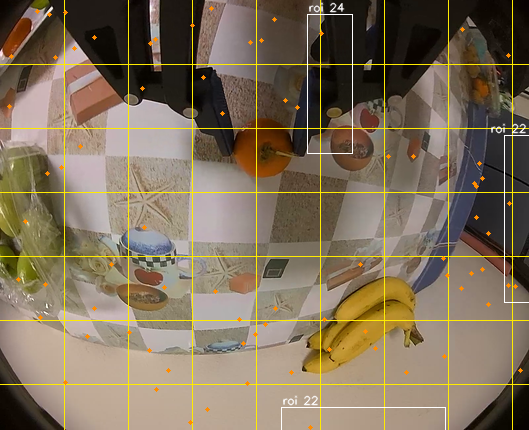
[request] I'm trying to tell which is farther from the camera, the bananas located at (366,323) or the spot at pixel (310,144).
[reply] the bananas located at (366,323)
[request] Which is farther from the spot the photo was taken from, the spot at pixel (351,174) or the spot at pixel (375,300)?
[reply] the spot at pixel (375,300)
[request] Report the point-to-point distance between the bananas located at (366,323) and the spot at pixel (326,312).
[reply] around 62mm
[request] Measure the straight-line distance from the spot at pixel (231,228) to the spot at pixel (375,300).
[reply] around 231mm
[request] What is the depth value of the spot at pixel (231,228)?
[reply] around 154mm
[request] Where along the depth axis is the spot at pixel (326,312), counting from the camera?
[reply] around 251mm
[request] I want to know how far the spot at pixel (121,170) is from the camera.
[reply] around 114mm
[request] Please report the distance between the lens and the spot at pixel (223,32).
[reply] around 100mm
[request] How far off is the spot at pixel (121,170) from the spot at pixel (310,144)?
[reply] around 141mm
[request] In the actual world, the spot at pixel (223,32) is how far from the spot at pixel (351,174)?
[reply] around 157mm
